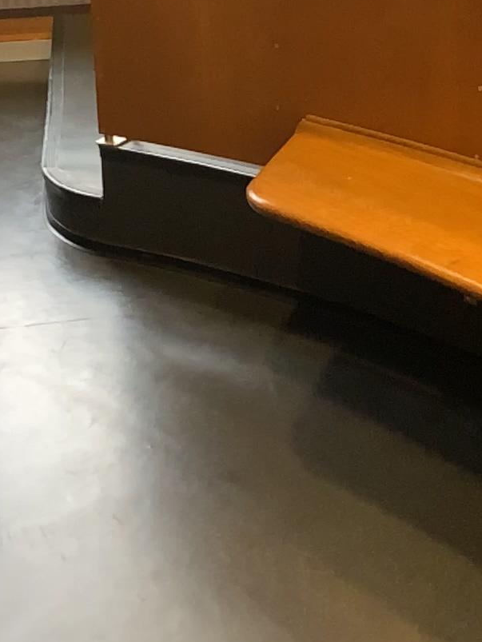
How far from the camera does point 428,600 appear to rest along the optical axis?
2211 mm

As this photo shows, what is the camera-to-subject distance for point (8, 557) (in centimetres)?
235

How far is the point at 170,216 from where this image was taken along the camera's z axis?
3.29 metres

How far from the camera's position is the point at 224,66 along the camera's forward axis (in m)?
2.97

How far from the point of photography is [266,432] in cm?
267

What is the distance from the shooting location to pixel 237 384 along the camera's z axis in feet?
9.31

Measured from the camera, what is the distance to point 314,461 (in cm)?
257

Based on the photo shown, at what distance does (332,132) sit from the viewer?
279cm

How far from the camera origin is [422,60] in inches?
103
